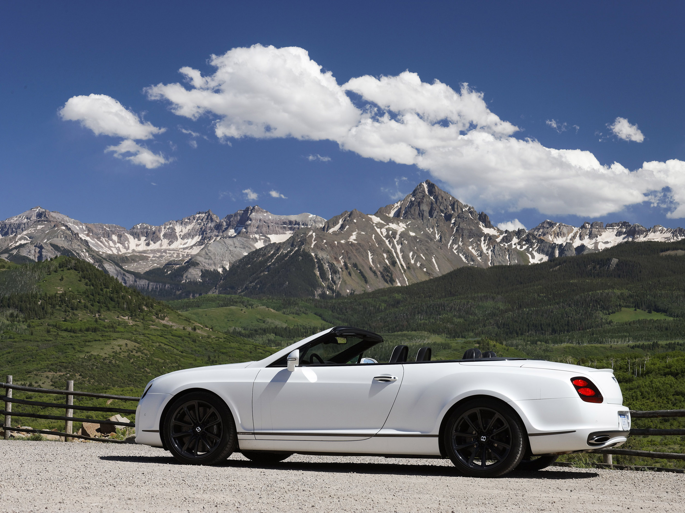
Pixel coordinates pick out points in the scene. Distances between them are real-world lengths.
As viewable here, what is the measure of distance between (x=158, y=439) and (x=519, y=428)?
15.2ft

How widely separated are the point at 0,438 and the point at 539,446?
13.2 m

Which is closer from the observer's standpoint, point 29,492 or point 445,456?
point 29,492

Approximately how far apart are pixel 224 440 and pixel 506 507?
12.8 ft

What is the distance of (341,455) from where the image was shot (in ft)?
26.9

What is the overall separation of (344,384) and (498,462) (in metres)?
1.99

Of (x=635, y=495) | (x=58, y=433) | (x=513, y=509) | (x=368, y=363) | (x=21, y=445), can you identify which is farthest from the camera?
(x=58, y=433)

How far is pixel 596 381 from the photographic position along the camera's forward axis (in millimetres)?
7456

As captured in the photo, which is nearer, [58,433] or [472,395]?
[472,395]

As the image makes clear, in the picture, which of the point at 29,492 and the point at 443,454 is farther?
the point at 443,454

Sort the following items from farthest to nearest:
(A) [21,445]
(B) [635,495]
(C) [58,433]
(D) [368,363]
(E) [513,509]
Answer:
(C) [58,433], (A) [21,445], (D) [368,363], (B) [635,495], (E) [513,509]

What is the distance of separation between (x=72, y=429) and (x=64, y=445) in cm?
402

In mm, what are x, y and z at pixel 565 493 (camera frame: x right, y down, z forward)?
(2266, 2417, 6599)

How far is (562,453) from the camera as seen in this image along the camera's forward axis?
7437 mm

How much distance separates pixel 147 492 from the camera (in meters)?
6.28

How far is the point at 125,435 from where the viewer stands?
666 inches

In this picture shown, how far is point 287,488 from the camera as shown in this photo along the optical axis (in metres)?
6.60

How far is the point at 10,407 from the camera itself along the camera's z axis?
15.3 meters

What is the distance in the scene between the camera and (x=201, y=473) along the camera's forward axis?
290 inches

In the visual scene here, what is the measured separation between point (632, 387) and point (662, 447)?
43415mm

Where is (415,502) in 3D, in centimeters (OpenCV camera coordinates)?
(68, 227, 598)

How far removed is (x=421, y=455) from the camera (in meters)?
7.65

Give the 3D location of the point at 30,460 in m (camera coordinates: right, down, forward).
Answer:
(-4.21, 2.76, 8.81)
